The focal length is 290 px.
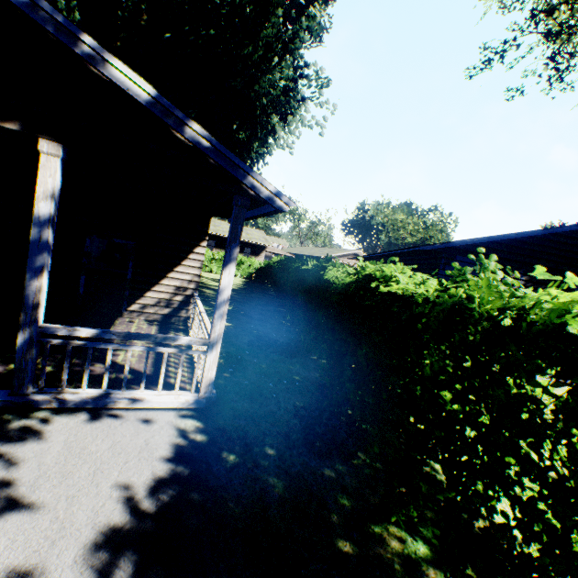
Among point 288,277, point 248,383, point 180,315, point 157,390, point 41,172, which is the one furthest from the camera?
point 288,277

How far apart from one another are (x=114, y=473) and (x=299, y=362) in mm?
5565

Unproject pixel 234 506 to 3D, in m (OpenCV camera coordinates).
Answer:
(-0.60, 2.39, 3.21)

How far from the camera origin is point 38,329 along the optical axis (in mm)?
4009

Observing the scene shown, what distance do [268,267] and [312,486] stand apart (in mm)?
29000

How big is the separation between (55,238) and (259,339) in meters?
6.39

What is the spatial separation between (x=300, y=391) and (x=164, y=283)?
5444 millimetres

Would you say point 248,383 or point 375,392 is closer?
point 375,392

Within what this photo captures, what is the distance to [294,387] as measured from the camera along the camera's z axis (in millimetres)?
6641

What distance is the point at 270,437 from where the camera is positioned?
4.60m

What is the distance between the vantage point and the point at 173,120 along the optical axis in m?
3.71

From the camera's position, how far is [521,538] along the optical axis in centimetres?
186

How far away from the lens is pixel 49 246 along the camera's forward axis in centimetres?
391

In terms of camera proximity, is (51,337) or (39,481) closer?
(39,481)

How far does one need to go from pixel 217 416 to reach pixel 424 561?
3.25 meters

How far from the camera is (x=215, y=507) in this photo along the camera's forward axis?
10.3 ft

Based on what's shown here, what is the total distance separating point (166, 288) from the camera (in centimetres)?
915

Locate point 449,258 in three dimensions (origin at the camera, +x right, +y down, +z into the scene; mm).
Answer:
(6826, -1304, 12562)

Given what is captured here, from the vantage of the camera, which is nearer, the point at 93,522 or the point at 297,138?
the point at 93,522

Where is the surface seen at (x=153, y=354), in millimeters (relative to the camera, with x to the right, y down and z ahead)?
(-3025, 1469, 6538)

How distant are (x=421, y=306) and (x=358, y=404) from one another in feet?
6.22

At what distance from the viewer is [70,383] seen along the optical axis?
15.4ft

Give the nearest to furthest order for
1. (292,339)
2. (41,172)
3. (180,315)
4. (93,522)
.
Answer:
(93,522) → (41,172) → (180,315) → (292,339)
